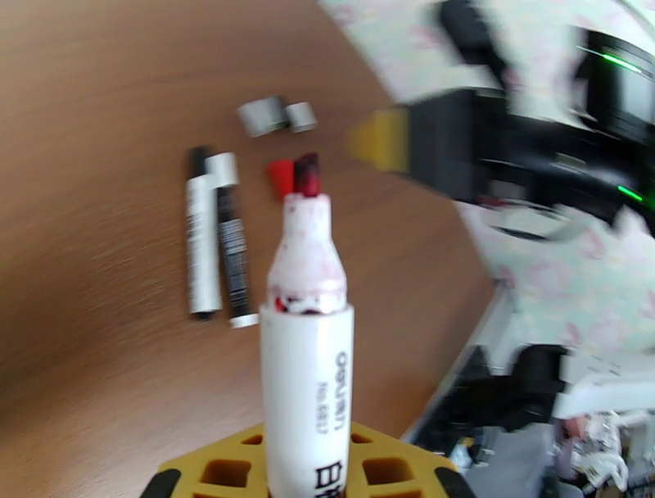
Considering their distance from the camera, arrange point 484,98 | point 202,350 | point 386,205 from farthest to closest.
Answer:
point 386,205 > point 202,350 > point 484,98

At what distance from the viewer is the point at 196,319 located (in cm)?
23.7

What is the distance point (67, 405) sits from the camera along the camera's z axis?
161 millimetres

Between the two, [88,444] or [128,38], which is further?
[128,38]

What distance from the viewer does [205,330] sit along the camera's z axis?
0.238 metres

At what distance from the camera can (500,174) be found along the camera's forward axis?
164mm

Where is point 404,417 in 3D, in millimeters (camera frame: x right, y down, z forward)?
(97, 162, 321)

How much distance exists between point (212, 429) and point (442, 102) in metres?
0.251

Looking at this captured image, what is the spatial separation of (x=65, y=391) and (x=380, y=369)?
277 millimetres

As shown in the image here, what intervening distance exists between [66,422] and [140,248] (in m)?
0.137

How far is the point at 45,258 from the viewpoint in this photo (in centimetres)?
18.1

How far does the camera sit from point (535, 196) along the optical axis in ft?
0.563

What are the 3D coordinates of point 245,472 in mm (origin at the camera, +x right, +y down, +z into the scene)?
(-15, 47, 65)

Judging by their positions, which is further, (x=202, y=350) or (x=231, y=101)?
(x=231, y=101)

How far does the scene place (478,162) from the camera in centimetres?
16.5

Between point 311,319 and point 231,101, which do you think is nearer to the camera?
point 311,319

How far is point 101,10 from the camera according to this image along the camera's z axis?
25.3cm

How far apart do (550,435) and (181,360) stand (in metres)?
0.805

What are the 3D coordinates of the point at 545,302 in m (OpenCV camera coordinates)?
(0.454, 0.081, 0.545)

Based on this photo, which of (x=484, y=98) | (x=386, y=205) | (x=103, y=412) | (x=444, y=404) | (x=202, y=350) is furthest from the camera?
(x=386, y=205)

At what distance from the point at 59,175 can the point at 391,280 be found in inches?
13.37

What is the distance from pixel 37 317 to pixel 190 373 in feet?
0.384

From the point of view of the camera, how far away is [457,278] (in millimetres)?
463
